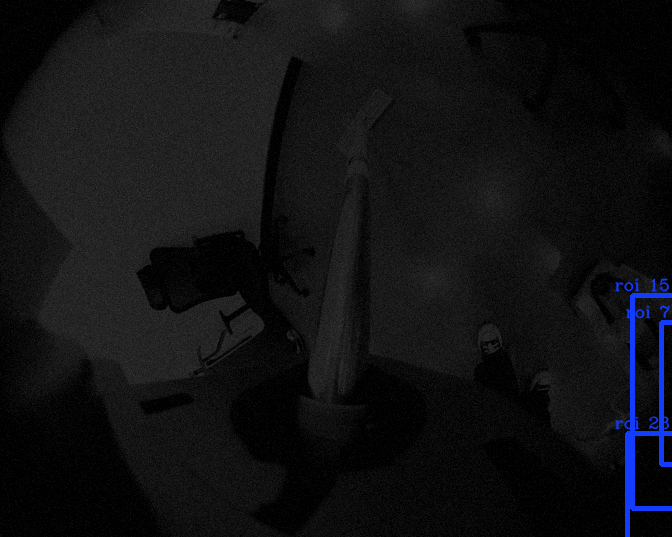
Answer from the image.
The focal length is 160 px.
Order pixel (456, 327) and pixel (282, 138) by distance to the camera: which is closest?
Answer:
Going with pixel (456, 327).
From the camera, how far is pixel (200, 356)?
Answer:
1.177 metres, roughly.
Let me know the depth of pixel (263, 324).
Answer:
The depth is 1.634 metres.
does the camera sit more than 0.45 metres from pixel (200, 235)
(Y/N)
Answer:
Y
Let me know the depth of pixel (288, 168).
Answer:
That's 1.010 metres.
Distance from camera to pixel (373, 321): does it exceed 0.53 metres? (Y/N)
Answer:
Y
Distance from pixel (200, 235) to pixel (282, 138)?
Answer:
Around 0.937 metres.
